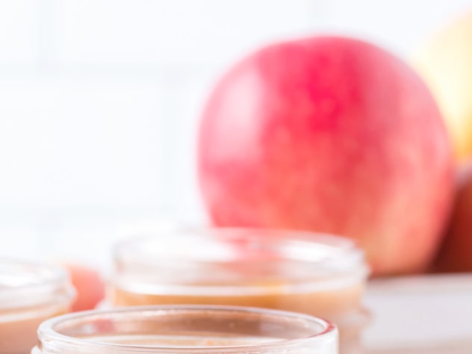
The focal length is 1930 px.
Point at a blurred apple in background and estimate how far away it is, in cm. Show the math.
Position in the image: (331, 148)
Endpoints: (207, 101), (450, 199)
Span in the image = sqrt((450 - 207)^2 + (199 - 101)^2) = 262 px
Real span: about 8.3 cm
Depth = focal length * real span / span in the image = 1930 * 8.3 / 262 = 61.1 cm
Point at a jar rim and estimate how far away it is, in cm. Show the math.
Position in the image: (175, 346)
Endpoints: (40, 340), (336, 332)
Span in the image = sqrt((336 - 40)^2 + (340 - 332)^2) = 296 px
Real span: about 6.9 cm
Depth = focal length * real span / span in the image = 1930 * 6.9 / 296 = 45.0 cm
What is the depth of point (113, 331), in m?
0.46
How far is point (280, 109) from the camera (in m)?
0.61
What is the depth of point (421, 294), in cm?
61.7
